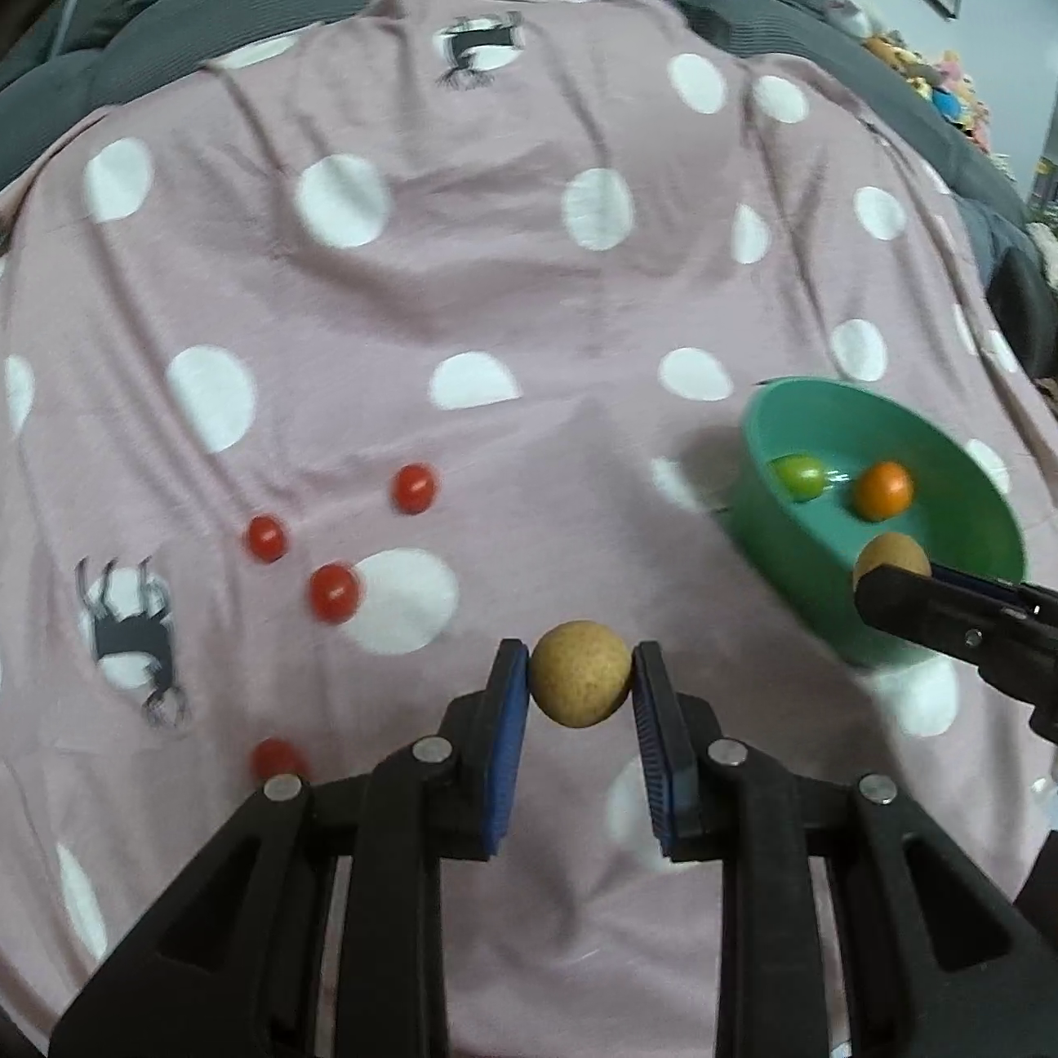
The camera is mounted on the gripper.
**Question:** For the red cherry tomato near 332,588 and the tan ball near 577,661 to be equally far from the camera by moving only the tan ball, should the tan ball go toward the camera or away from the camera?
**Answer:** away from the camera

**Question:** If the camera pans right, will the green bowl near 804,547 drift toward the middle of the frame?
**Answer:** yes

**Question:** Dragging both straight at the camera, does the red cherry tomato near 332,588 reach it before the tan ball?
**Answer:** no

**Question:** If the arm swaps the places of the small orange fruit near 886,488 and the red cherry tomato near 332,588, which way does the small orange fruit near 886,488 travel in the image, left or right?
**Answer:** left

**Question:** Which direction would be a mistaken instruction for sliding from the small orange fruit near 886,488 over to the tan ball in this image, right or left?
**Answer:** right

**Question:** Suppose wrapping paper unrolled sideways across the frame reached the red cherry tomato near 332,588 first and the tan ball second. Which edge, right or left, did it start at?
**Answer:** left

